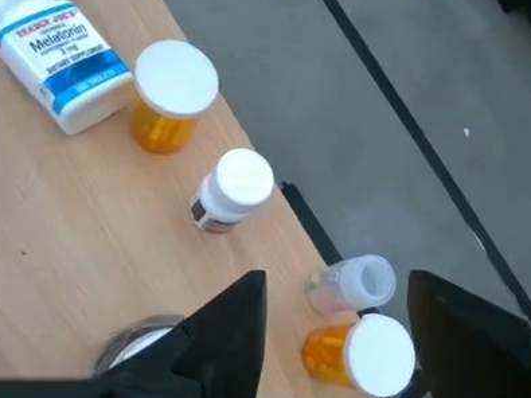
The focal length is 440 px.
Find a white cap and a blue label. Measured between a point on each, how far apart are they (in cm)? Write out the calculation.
White cap: pixel (174, 71), depth ≈ 24.1 cm
Blue label: pixel (101, 67), depth ≈ 25.7 cm
Difference in the image plane ≈ 4.9 cm
Depth difference = 25.7 − 24.1 = 1.6 cm
Distance = √(difference in the image plane² + depth difference²) = √(4.9² + 1.6²) = 5.2 cm
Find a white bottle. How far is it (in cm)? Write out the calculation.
Position in the image: (59, 58)
Edge pixels: (17, 76), (85, 19)
Size in pixels = √((85 − 17)² + (76 − 19)²) = 89 px
True size ≈ 5.3 cm
Depth = focal length × true size / size in pixels = 440 × 5.3 / 89 = 26.2 cm
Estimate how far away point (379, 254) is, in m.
1.73
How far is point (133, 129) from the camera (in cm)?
27.9
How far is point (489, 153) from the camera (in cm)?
215.7
